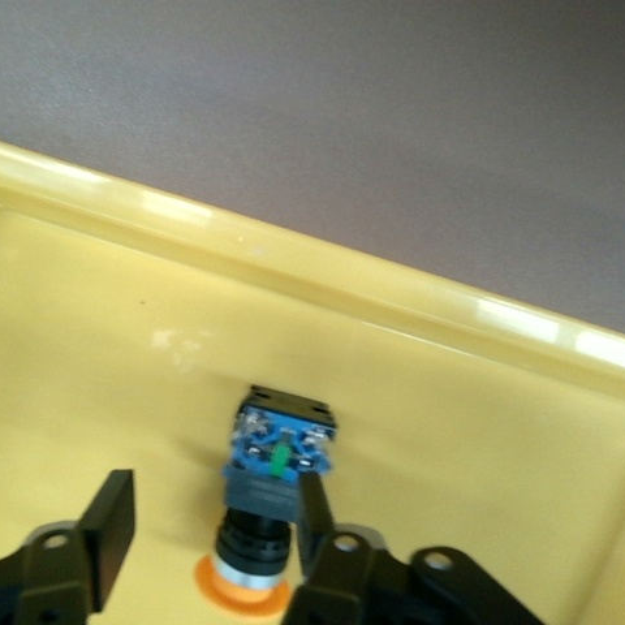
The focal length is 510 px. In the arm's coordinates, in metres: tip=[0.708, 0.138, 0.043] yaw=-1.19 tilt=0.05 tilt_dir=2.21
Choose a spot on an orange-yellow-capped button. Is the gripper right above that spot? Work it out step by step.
Orange-yellow-capped button: at (274, 501)
Spot straight below the gripper: (222, 475)
Error right in the picture ~ 0.019 m
Error up in the picture ~ -0.008 m
Picture right, in the arm's axes = (cos(yaw), sin(yaw)) = (cos(-1.19), sin(-1.19)) = (0.372, -0.928)
Picture up, in the arm's axes = (-sin(yaw), cos(yaw)) = (0.928, 0.372)
Move = error right * picture right + error up * picture up = 0.019 * (0.372, -0.928) + (-0.008) * (0.928, 0.372) = (0.000, -0.021) m
New position = tip + move = (0.708, 0.138) + (0.000, -0.021) = (0.708, 0.117) m
Distance to move = sqrt(0.000**2 + (-0.021)**2) = 0.021 m
Lined up (within 0.02 m)? 0.021 >= 0.02, so no
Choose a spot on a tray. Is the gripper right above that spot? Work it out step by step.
Tray: at (26, 326)
Spot straight below the gripper: (222, 475)
Error right in the picture ~ -0.080 m
Error up in the picture ~ 0.050 m
Picture right, in the arm's axes = (cos(yaw), sin(yaw)) = (cos(-1.19), sin(-1.19)) = (0.372, -0.928)
Picture up, in the arm's axes = (-sin(yaw), cos(yaw)) = (0.928, 0.372)
Move = error right * picture right + error up * picture up = -0.080 * (0.372, -0.928) + 0.050 * (0.928, 0.372) = (0.017, 0.093) m
New position = tip + move = (0.708, 0.138) + (0.017, 0.093) = (0.725, 0.231) m
Distance to move = sqrt(0.017**2 + 0.093**2) = 0.095 m
Lined up (within 0.02 m)? 0.095 >= 0.02, so no
